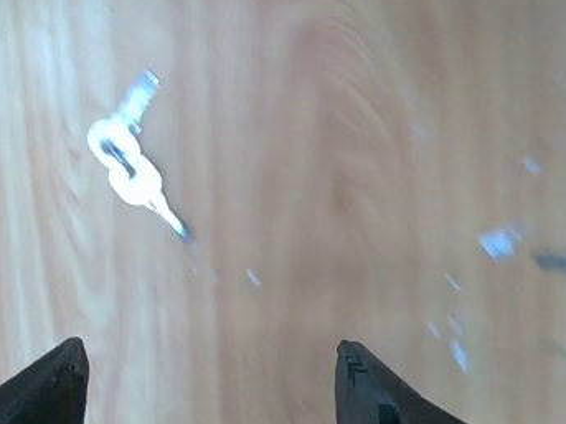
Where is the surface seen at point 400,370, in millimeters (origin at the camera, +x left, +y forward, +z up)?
(-42, 254, -57)

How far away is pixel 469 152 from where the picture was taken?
248 millimetres

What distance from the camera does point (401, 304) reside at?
252 millimetres

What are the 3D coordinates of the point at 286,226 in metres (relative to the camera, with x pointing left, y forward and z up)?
(-0.001, 0.249, -0.006)

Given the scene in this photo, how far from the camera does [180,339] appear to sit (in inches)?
9.88

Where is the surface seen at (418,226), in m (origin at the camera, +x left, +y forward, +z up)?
(-0.047, 0.250, -0.006)

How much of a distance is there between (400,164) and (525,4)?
0.217 feet

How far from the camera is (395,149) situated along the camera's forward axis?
247mm

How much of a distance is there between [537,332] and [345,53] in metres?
0.12

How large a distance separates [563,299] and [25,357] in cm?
19.3

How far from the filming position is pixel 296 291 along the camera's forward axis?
251mm

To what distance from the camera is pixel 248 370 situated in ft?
0.83

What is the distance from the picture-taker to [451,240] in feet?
0.82

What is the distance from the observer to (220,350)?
25.1cm

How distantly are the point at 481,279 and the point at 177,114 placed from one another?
0.12 meters

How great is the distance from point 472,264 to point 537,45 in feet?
0.25

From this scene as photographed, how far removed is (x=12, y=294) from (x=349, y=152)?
12.9 centimetres

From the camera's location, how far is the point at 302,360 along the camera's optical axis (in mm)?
253
